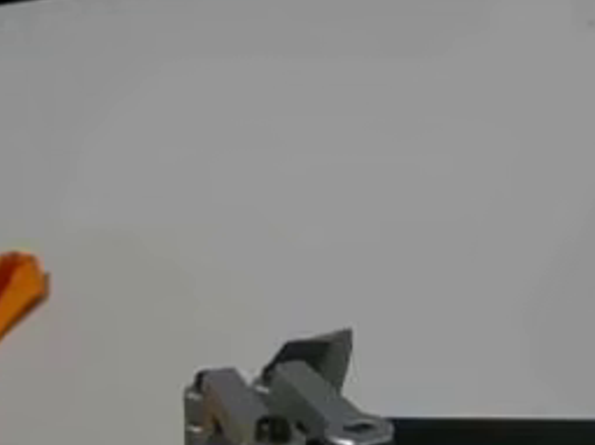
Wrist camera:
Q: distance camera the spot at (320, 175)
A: From the lens, the spot at (320, 175) is about 449 millimeters away.
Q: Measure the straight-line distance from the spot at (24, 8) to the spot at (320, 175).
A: The actual distance between the spot at (24, 8) and the spot at (320, 175) is close to 495 millimeters.
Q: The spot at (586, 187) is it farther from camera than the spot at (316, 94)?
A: no
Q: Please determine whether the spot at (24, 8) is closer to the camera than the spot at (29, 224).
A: no
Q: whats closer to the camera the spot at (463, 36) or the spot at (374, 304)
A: Between the spot at (463, 36) and the spot at (374, 304), the one closer to the camera is the spot at (374, 304).
